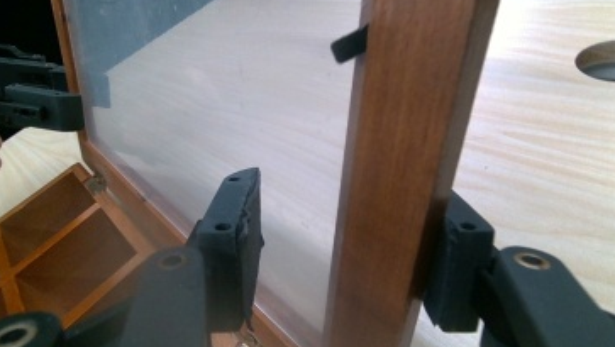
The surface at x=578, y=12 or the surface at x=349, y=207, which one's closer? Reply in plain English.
Between the surface at x=578, y=12 and the surface at x=349, y=207, the nearer to the camera turns out to be the surface at x=349, y=207.
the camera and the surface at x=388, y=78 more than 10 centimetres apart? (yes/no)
no
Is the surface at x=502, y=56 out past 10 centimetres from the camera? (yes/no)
yes
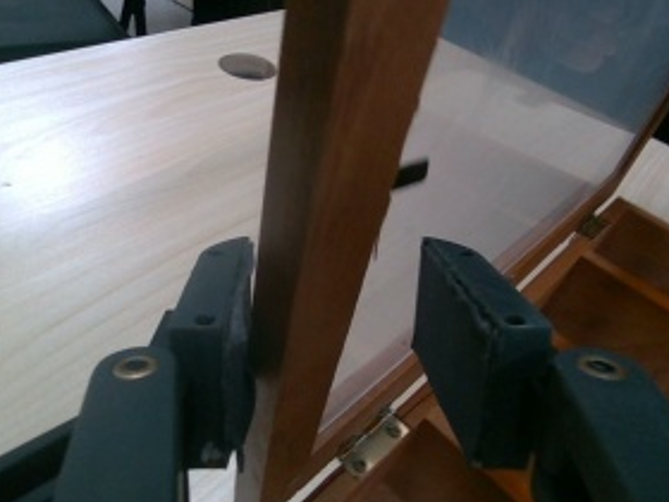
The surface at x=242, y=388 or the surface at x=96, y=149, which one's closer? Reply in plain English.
Between the surface at x=242, y=388 and the surface at x=96, y=149, the nearer to the camera turns out to be the surface at x=242, y=388.
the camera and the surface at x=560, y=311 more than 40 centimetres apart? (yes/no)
no
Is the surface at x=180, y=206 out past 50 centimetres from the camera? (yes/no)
no
